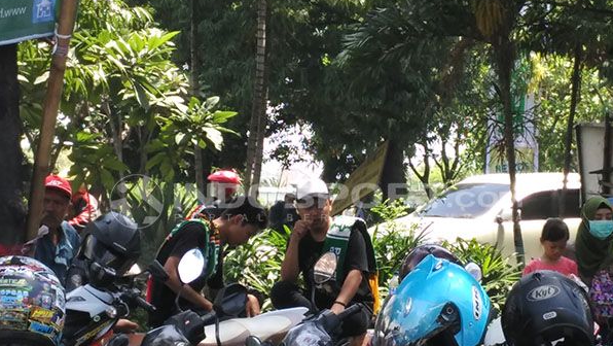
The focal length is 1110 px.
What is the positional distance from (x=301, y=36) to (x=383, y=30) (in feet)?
29.3

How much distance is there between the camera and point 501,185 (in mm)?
15162

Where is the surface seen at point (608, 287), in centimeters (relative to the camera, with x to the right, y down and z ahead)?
(196, 75, 718)

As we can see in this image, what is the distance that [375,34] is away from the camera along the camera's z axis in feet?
42.5

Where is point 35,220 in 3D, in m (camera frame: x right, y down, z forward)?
(-1.46, 0.26, 5.97)

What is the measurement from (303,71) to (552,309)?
711 inches

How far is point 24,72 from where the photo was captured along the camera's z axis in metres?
8.70

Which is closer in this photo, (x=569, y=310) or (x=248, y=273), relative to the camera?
(x=569, y=310)

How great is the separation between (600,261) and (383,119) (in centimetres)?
1374

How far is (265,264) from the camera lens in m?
9.78

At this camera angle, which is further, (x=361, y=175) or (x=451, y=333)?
(x=361, y=175)

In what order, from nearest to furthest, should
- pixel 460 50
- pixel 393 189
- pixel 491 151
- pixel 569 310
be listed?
pixel 569 310 < pixel 460 50 < pixel 393 189 < pixel 491 151

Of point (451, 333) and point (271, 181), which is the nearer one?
point (451, 333)

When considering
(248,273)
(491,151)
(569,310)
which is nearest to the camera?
(569,310)

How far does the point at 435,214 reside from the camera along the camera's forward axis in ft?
46.0

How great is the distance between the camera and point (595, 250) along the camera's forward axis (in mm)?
7782

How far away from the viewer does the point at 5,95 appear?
596 cm

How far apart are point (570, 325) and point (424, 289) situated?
0.55 m

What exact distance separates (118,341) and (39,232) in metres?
2.16

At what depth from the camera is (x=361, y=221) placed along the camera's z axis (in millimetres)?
6693

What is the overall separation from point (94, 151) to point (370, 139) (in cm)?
1326

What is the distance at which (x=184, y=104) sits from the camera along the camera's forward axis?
916cm

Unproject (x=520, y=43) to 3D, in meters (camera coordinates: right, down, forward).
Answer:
(2.64, -1.59, 13.58)
